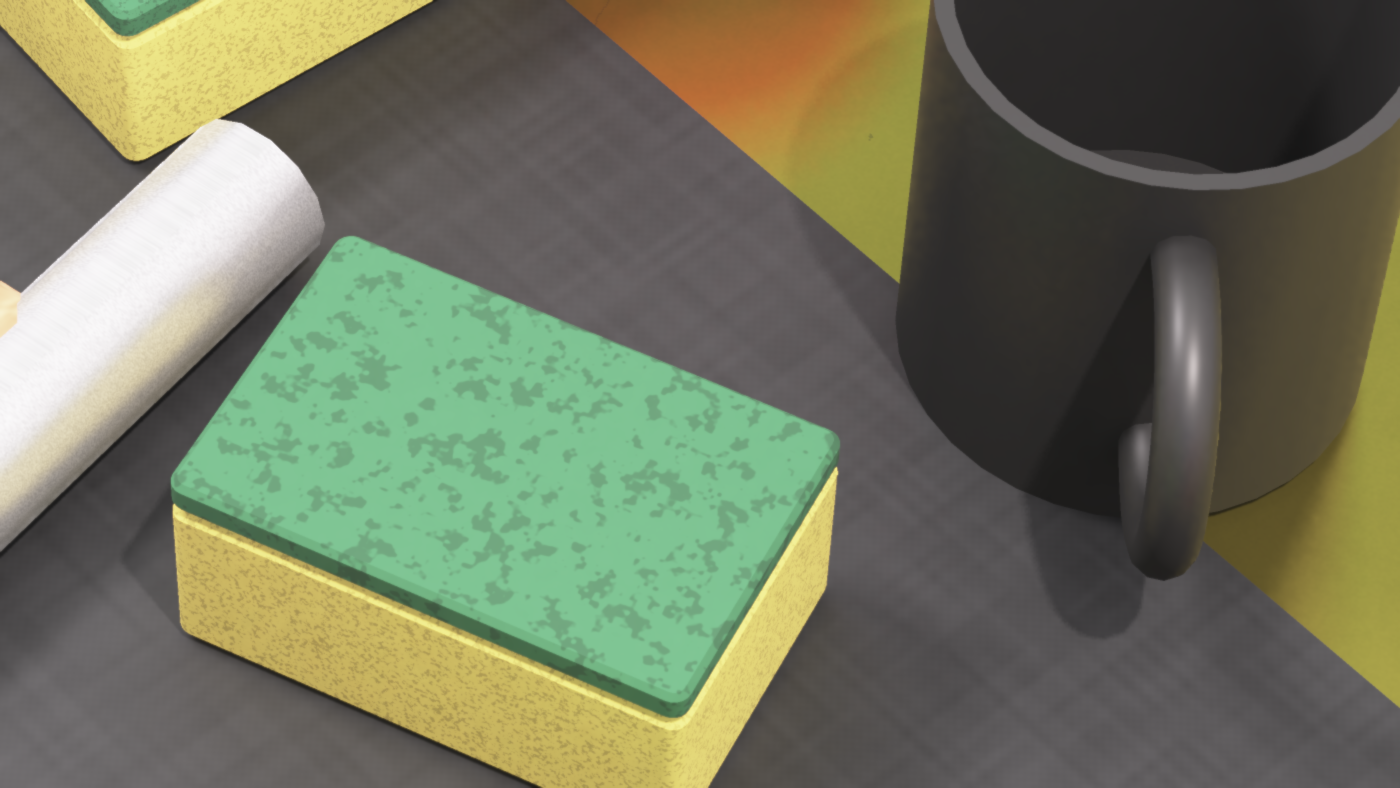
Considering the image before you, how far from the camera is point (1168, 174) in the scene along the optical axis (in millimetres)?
751

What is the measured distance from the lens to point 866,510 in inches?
31.96

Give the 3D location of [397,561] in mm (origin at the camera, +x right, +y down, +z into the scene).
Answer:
(-44, 25, 754)

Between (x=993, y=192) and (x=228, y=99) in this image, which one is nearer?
(x=993, y=192)

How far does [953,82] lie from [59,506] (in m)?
0.158

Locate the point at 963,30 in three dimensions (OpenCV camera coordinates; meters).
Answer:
(0.041, -0.057, 0.804)

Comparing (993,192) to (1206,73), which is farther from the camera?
(1206,73)

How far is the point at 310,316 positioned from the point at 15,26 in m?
0.108

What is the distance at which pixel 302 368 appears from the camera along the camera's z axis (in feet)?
2.544

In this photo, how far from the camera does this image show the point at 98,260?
0.803m

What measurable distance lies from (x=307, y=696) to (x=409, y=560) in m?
0.042

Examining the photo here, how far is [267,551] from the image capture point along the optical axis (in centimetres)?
76.3

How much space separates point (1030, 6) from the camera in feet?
2.685

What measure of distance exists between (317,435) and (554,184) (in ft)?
0.322

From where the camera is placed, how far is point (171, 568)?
0.800 m

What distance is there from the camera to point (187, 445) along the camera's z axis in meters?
0.814
